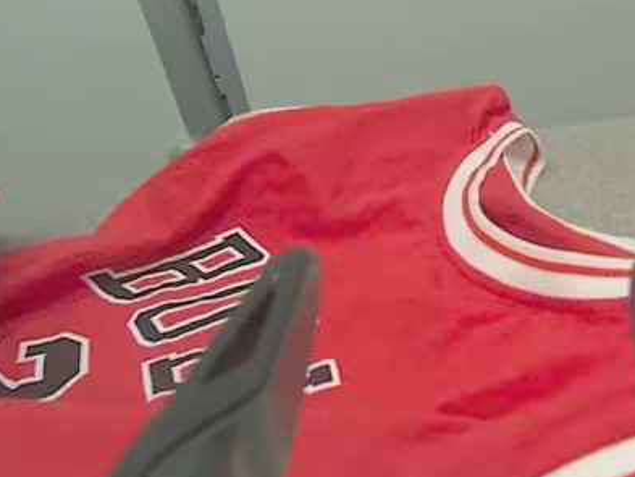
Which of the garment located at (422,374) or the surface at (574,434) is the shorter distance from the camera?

The surface at (574,434)

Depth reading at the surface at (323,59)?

About 71.9 centimetres

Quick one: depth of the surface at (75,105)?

About 78.6 centimetres

